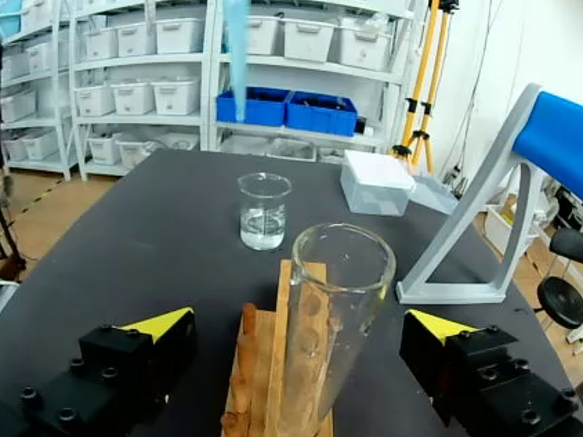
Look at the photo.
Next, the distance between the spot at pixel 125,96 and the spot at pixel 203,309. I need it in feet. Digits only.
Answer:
6.4
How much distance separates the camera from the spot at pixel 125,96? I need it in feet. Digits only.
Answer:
5.4
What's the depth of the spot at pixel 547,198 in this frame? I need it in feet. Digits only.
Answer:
6.7
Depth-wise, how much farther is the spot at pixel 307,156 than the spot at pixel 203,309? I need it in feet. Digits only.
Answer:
5.8
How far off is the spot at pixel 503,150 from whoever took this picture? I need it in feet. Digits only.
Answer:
0.7
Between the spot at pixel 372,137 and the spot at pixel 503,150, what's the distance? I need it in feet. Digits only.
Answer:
5.3
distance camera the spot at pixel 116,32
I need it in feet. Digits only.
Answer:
4.8
